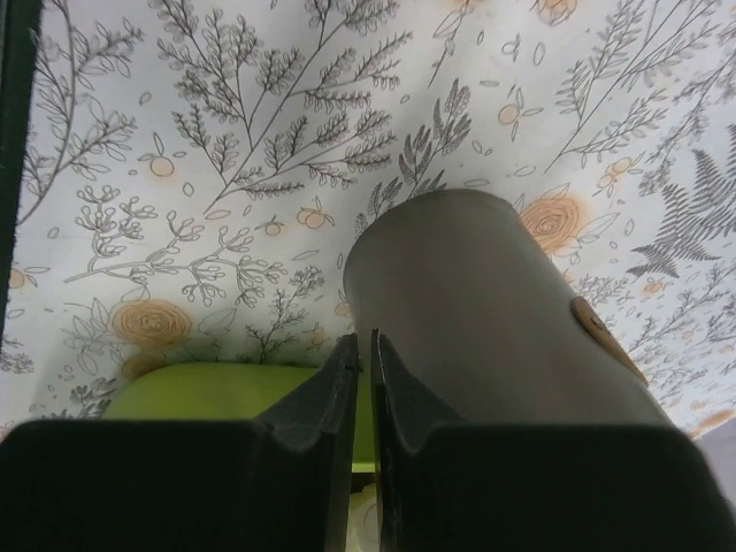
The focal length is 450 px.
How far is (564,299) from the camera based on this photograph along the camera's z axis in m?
0.17

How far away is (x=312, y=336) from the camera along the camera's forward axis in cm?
27.5

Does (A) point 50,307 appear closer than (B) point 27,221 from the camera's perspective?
No

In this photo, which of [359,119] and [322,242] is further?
[322,242]

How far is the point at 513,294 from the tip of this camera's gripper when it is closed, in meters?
0.06

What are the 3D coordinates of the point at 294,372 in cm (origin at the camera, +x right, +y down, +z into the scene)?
(-4.5, 5.6, 27.9)

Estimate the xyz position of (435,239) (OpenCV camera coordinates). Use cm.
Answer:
(2.9, -1.8, 19.6)

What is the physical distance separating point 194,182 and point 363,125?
7.5 cm

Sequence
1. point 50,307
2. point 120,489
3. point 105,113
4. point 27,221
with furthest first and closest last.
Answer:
point 50,307, point 27,221, point 105,113, point 120,489

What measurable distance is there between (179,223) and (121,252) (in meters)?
0.03

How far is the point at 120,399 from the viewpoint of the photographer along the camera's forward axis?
24.5cm

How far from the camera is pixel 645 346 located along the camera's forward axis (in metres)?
0.37

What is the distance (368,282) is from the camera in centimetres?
20.8

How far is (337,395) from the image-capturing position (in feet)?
0.30

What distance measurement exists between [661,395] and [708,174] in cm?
28.1

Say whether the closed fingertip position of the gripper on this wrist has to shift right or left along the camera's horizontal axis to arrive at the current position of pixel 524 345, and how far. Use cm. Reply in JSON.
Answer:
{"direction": "right", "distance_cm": 5.5}

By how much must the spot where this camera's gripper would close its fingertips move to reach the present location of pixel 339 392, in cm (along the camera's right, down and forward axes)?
(-0.4, 0.4, -5.7)

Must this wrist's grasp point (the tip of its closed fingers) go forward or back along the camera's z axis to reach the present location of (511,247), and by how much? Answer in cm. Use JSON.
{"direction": "forward", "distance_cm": 4.2}

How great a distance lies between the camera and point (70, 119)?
16.3 centimetres

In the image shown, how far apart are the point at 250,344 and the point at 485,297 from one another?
0.507ft

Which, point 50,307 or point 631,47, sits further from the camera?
point 50,307

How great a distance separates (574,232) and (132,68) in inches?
9.04

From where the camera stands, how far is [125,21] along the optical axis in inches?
5.76

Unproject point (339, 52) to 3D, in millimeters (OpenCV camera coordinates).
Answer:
(-11, -85, 166)

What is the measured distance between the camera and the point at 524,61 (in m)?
0.18

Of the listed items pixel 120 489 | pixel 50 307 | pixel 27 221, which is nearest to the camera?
pixel 120 489

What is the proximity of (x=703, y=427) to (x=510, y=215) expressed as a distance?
0.50 m
